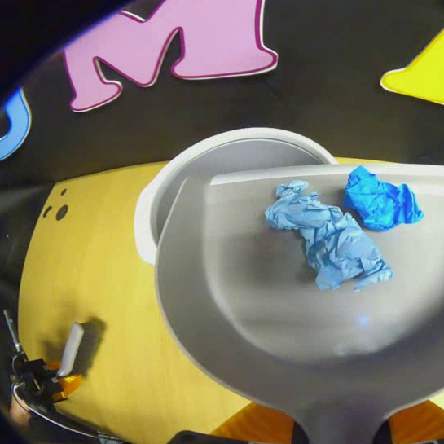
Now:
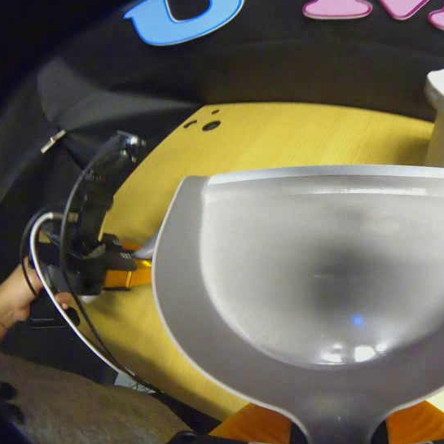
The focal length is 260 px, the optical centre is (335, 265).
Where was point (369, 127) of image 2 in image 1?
hidden
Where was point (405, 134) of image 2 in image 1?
hidden
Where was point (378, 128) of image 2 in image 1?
hidden
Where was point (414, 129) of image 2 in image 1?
hidden
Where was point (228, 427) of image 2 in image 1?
on the gripper
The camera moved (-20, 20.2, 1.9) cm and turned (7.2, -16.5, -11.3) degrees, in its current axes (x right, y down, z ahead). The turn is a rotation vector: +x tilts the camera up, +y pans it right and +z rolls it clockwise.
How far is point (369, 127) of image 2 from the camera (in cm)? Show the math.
Match in image 1: hidden, so can't triangulate
Depth by eye ≈ 48.5 cm
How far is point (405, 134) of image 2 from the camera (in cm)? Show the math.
Match in image 1: hidden, so can't triangulate
Depth by eye ≈ 47.1 cm
